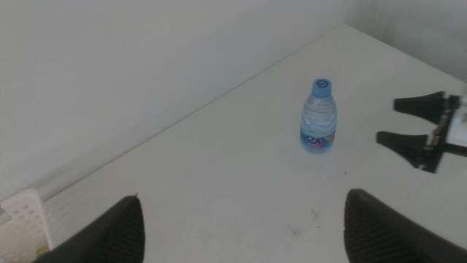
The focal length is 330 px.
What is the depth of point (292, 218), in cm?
57.9
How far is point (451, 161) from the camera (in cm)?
60.3
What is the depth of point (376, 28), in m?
1.036
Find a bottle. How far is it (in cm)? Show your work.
Position in the image: (319, 116)
Edge pixels: (301, 114), (336, 114)
Size in the image = 336 - 301 = 35 px
Physical size ~ 6.0 cm
Distance from the camera = focal length * physical size / size in the image = 330 * 6.0 / 35 = 56.6 cm
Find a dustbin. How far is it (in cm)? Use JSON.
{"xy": [26, 215], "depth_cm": 54.2}
